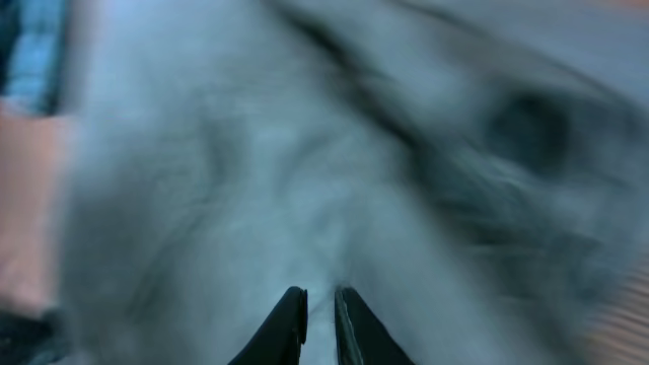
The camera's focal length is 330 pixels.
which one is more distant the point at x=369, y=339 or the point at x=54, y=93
point at x=54, y=93
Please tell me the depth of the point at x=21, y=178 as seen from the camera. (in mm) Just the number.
375
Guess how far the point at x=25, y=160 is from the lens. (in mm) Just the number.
362
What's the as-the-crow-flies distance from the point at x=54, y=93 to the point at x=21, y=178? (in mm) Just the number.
150
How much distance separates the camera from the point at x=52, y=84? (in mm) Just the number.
293
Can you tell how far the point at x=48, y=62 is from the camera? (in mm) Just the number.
288
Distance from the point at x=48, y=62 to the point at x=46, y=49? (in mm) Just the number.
11
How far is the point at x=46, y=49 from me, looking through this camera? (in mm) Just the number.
286
